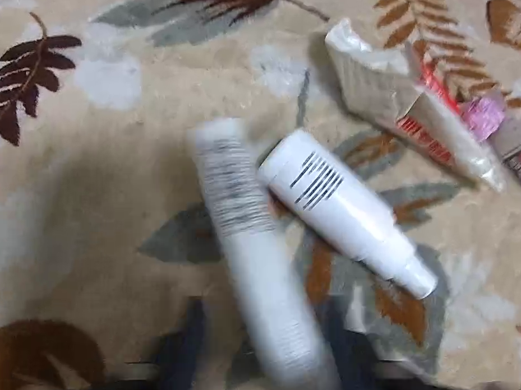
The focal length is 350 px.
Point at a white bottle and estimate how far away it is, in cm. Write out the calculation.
Position in the image: (340, 208)
Edge pixels: (331, 245), (376, 193)
Size in pixels = √((376 - 331)² + (245 - 193)²) = 69 px
Actual size ≈ 3.1 cm
Distance = focal length × actual size / size in pixels = 350 × 3.1 / 69 = 15.7 cm
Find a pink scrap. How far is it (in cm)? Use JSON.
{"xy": [483, 118], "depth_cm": 17.4}
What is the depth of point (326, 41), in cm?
16.3
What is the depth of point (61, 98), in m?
0.16
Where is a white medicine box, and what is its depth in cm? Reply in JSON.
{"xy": [261, 258], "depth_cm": 12.2}
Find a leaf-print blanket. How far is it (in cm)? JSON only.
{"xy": [42, 191], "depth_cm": 14.0}
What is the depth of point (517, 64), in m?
0.24
